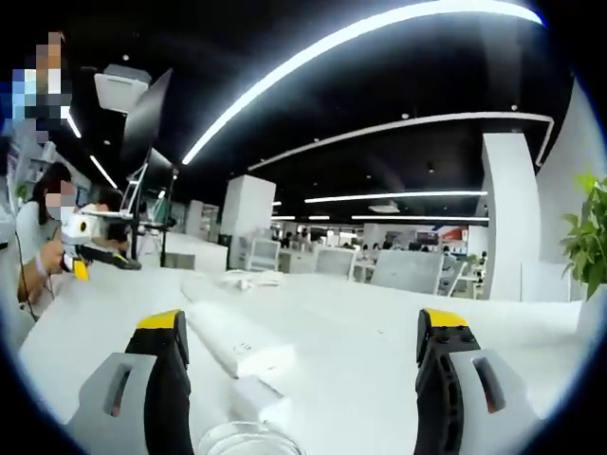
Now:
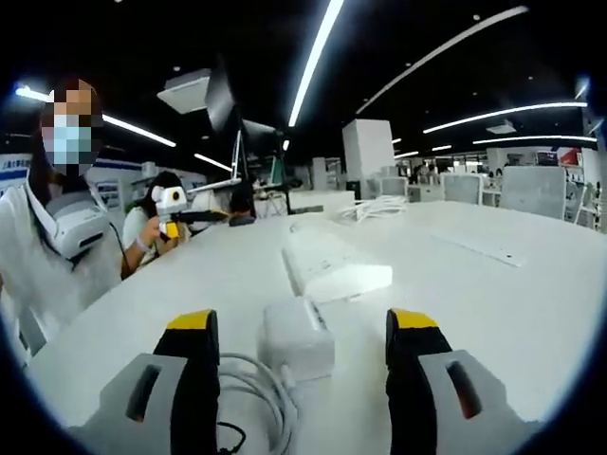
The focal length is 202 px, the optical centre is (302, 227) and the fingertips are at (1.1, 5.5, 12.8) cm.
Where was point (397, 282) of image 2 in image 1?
[298, 361]
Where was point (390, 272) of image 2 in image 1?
[292, 353]
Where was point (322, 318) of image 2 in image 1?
[273, 388]
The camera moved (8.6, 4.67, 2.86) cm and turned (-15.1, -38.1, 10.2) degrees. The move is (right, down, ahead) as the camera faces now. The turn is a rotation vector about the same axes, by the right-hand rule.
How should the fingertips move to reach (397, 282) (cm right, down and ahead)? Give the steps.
In image 1: (298, 361)
Lens distortion: too large to triangulate
Depth by eye ≈ 19.4 cm
Right of the camera ≈ 10.3 cm
Down from the camera ≈ 6.0 cm
From the fingertips = (right, down, depth) - fingertips = (10.3, 6.0, 19.4) - (1.1, 5.5, 12.8) = (9.2, 0.5, 6.6) cm
Would the fingertips close on that exact spot? no
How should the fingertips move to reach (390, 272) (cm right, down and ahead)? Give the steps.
In image 1: (292, 353)
Lens distortion: too large to triangulate
Depth by eye ≈ 18.3 cm
Right of the camera ≈ 8.7 cm
Down from the camera ≈ 4.5 cm
From the fingertips = (right, down, depth) - fingertips = (8.7, 4.5, 18.3) - (1.1, 5.5, 12.8) = (7.6, -1.0, 5.5) cm
Would the fingertips close on that exact spot? no
